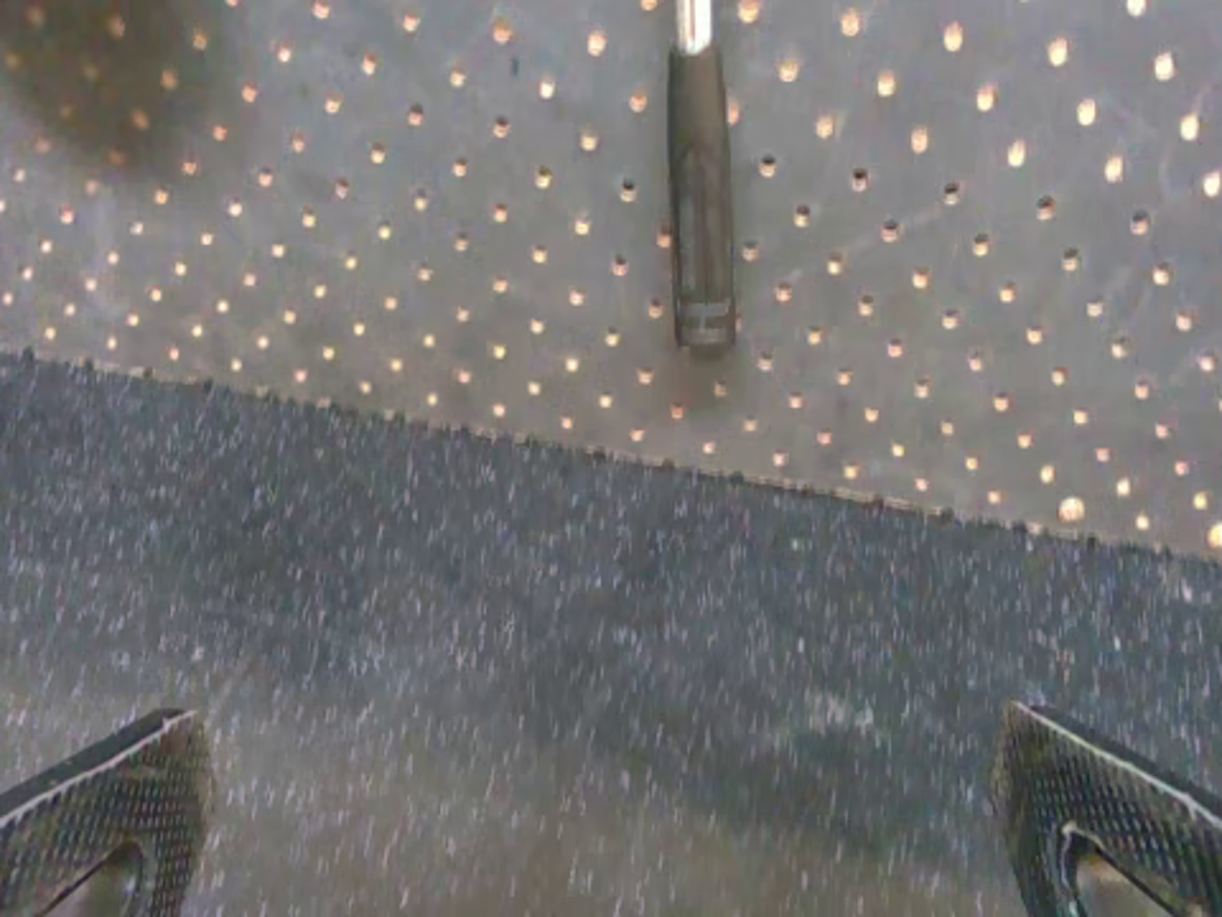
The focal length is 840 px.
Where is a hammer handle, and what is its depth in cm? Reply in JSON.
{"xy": [696, 177], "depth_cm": 23.2}
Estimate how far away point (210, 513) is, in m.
0.284
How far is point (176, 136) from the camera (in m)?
0.261
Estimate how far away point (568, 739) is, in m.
0.237
